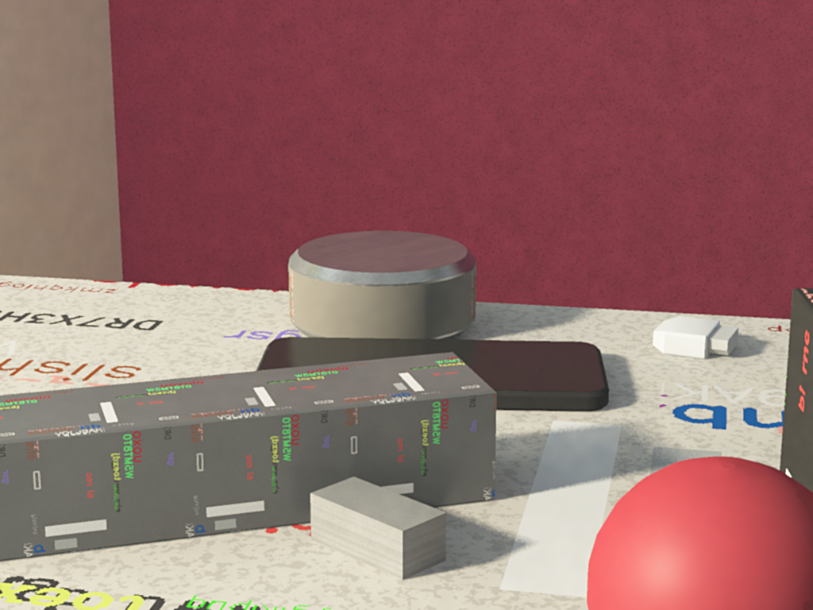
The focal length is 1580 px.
distance from the can at 383,286 to the block at 379,527 is roughly 21cm
The real-world distance between the surface at 473,208 and the surface at 23,133 is approximately 100cm.
As the crow flies, the plug at 695,337 to the surface at 184,499 is 27cm.
The z-distance from the camera to the can at 383,286 is 68cm.
